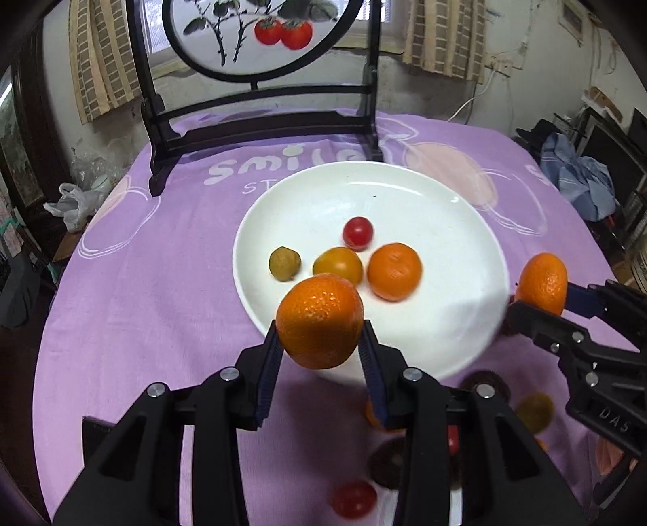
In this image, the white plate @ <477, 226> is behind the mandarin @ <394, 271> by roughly 1.9 inches.
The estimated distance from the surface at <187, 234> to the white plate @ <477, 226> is 12.7 inches.
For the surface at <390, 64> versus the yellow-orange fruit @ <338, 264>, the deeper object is the surface at <390, 64>.
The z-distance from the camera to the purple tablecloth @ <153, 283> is 8.4 inches.
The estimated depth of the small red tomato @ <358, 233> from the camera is 8.6 inches.
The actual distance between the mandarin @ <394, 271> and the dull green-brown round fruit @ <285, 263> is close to 3.4 inches.
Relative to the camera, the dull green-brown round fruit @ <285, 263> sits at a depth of 8.0 inches.
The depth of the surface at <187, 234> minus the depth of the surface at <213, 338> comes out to 2.6 inches.
